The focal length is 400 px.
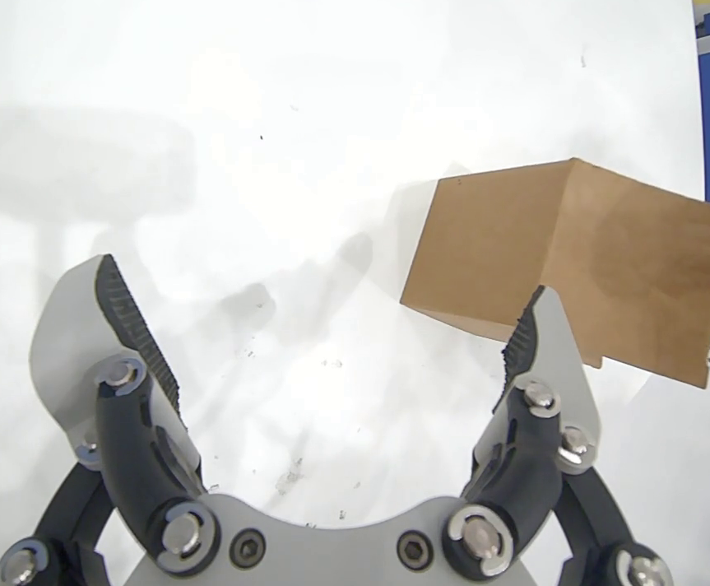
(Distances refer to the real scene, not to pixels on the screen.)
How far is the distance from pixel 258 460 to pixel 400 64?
220 millimetres

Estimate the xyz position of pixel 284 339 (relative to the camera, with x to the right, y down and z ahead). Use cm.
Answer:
(-3.5, 2.3, 19.3)

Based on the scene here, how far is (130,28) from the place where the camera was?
0.14 metres

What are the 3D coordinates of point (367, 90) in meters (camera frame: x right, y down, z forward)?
(0.007, -0.105, 0.200)

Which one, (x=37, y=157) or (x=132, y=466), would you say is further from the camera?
(x=37, y=157)

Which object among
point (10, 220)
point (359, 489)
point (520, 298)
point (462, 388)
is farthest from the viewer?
point (462, 388)

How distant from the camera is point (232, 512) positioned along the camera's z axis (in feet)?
0.20

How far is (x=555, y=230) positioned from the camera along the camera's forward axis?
6.87 inches

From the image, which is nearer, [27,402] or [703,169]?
[27,402]

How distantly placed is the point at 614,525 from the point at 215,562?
0.07 meters

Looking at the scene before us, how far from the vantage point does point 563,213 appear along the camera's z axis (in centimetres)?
17.4

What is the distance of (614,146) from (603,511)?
0.39 metres

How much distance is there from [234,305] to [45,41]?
120 millimetres

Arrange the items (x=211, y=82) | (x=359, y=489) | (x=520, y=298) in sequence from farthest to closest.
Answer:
(x=359, y=489), (x=520, y=298), (x=211, y=82)

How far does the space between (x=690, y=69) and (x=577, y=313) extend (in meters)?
0.49

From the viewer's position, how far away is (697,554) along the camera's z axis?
4.02 meters

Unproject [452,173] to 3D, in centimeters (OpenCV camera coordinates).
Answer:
(6.0, -7.4, 24.4)

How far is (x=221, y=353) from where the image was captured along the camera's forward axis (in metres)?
0.17

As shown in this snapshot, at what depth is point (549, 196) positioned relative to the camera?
0.18 m

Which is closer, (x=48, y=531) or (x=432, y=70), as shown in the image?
(x=48, y=531)

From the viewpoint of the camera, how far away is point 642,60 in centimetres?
37.7

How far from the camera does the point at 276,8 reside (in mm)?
166

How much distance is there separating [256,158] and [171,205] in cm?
4.3
